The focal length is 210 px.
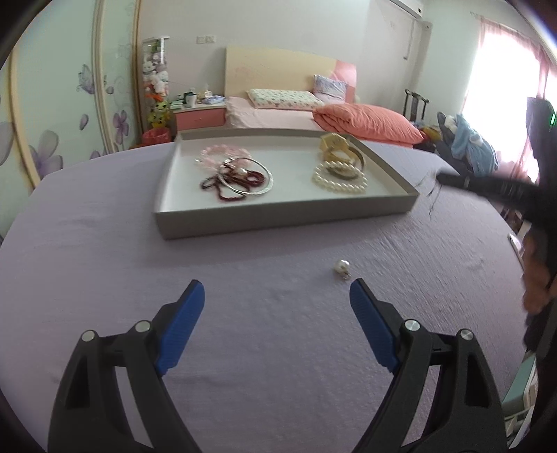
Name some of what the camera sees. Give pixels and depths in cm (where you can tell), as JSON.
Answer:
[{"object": "grey tray", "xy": [285, 220], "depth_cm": 21.4}, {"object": "pearl bracelet", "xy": [339, 181]}, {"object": "pink bead bracelet", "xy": [226, 152]}, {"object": "single pearl earring", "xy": [341, 268], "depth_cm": 18.5}, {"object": "silver bangle", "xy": [251, 178]}, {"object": "gold watch", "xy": [339, 148], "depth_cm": 36.2}]

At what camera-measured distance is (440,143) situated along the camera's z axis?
1.628 m

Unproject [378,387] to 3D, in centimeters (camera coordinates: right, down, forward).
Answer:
(7.6, 12.0, 11.3)

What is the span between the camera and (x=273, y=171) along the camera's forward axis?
299mm

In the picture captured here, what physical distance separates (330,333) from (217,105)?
1.929 m

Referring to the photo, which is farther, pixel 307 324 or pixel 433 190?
pixel 433 190

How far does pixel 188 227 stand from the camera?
0.610 feet

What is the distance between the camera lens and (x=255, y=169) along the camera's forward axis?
0.298 meters

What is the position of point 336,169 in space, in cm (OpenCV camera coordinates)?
(9.0, -8.9, 31.1)

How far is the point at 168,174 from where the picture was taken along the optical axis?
9.13 inches

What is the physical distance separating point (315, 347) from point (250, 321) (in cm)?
5.2

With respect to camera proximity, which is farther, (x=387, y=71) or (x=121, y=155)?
(x=387, y=71)

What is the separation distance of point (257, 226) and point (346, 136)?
304 millimetres

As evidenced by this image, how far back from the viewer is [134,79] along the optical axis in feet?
4.238

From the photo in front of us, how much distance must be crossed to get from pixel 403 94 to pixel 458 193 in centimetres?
306.8

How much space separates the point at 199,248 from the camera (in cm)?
19.0

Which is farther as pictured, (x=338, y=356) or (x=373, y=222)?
(x=373, y=222)

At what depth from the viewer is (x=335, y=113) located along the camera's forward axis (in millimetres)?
1264
